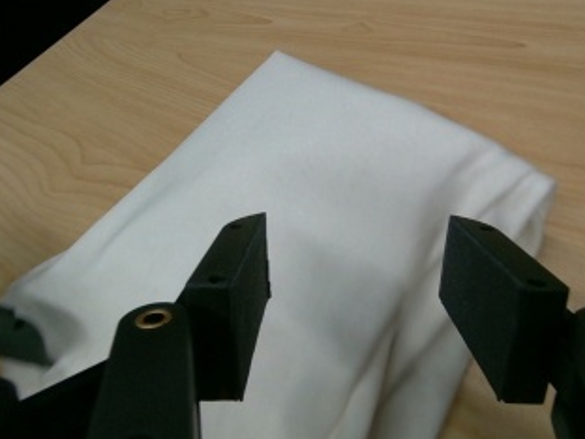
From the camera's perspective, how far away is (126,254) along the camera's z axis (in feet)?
0.587

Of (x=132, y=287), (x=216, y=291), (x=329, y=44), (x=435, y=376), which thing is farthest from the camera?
(x=329, y=44)

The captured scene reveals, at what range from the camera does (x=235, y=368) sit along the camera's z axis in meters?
0.073

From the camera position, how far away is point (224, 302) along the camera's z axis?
0.229 feet

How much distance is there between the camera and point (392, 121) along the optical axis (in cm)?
17.5

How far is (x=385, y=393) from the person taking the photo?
0.125 meters

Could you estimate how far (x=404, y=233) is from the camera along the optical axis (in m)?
0.139

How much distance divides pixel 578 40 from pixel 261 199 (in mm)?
177

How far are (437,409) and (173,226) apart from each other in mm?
125

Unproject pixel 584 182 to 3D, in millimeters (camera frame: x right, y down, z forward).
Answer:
(113, -14, 151)

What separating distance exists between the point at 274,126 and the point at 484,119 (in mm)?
99

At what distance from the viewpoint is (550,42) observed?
198mm

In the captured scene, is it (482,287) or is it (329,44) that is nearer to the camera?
(482,287)

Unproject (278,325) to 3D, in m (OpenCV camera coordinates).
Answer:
(-0.004, 0.034, 0.132)

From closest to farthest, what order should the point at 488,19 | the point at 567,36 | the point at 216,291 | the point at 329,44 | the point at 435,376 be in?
the point at 216,291 → the point at 435,376 → the point at 567,36 → the point at 488,19 → the point at 329,44

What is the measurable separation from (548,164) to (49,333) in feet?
0.703

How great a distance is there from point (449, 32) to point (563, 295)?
20.8cm

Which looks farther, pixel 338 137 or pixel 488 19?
pixel 488 19

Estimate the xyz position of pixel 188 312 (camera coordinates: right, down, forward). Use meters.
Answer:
(-0.018, 0.016, 0.071)

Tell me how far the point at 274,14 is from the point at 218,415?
0.283 m

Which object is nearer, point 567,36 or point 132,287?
point 132,287

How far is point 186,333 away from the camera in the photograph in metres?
0.063

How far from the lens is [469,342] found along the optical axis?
8.4 centimetres
